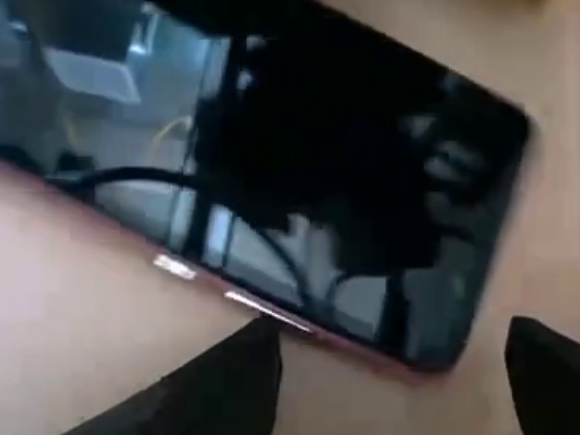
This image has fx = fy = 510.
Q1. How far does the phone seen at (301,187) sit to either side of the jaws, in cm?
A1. left by 2.1

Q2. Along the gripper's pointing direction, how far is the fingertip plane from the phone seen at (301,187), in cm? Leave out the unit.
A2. 0.9

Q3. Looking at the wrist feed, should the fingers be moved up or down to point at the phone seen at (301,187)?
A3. up

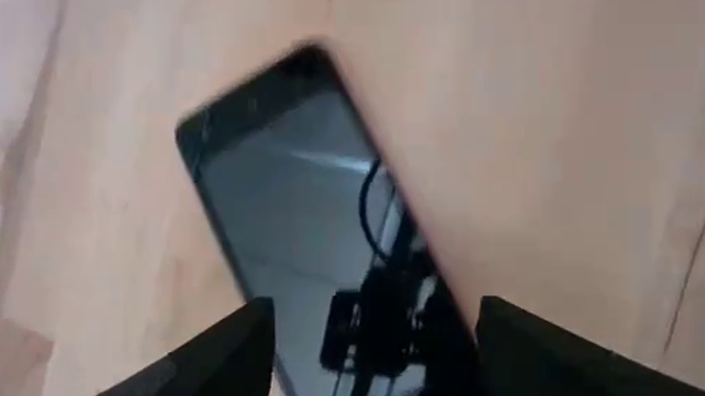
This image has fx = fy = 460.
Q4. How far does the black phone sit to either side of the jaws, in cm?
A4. left by 2.3

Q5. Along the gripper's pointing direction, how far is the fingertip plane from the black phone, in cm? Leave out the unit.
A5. 7.3

